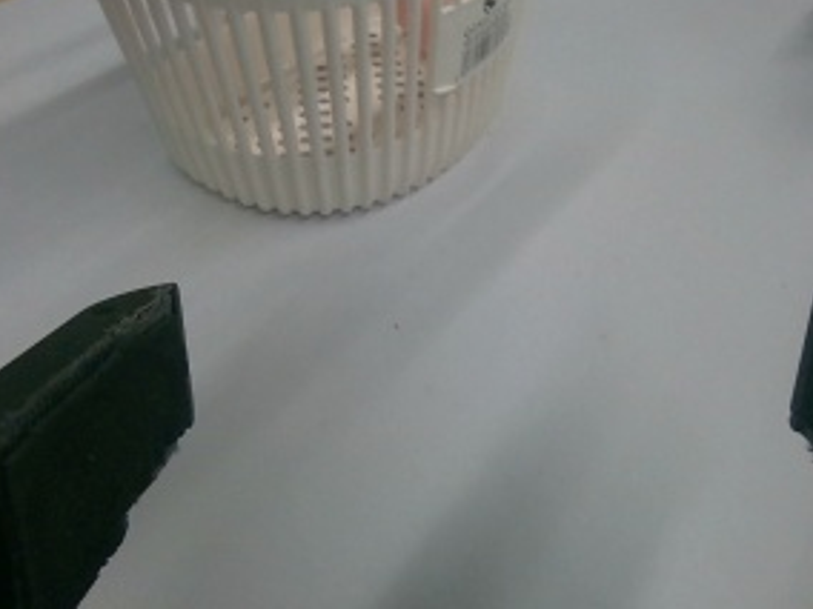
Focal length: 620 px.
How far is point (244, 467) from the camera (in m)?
0.169
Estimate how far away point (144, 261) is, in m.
0.211
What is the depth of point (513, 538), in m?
0.161
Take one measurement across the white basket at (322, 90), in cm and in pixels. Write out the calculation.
Real size ~ 12.7 cm
Edges: (133, 68), (508, 68)
Size in the image = 508 - 133 = 375 px
